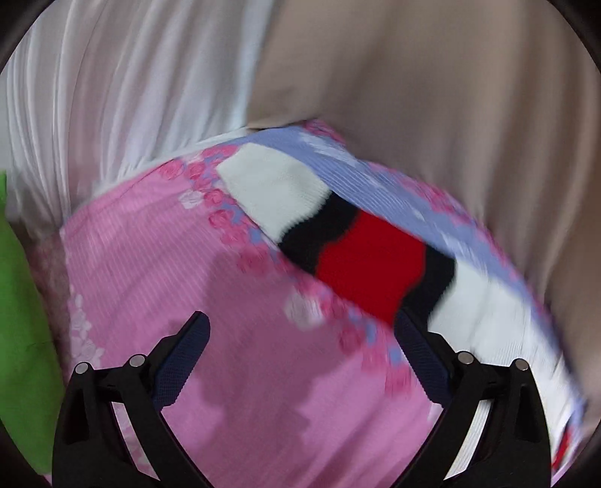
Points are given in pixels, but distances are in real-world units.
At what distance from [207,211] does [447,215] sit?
345 millimetres

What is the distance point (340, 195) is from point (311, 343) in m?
0.17

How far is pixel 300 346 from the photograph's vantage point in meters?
0.18

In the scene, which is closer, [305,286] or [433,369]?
[433,369]

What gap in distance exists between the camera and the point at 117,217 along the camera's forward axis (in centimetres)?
21.5

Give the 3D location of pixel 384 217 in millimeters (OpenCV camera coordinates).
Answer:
(104, -33, 274)

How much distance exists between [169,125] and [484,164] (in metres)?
0.52

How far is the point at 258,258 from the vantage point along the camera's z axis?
0.22 m

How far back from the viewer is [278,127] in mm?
362

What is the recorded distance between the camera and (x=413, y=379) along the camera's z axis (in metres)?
0.17

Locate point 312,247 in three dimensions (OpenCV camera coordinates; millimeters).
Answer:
(12, 4, 232)

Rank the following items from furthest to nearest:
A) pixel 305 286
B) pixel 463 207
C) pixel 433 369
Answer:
1. pixel 463 207
2. pixel 305 286
3. pixel 433 369

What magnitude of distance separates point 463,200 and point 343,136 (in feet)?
0.86

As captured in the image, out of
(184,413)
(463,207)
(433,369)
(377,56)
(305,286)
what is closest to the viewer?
(433,369)

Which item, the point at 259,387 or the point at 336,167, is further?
the point at 336,167

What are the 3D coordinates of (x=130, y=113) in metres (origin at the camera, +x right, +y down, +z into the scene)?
(-0.208, -0.160, 0.193)

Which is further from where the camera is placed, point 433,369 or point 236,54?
point 236,54

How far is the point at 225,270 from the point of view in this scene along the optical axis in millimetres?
210

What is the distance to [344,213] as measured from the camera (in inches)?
10.34

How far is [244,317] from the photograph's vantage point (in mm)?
189

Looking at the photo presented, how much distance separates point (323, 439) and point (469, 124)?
457 millimetres

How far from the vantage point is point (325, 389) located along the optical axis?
0.16 meters

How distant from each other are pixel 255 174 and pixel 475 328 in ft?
1.10
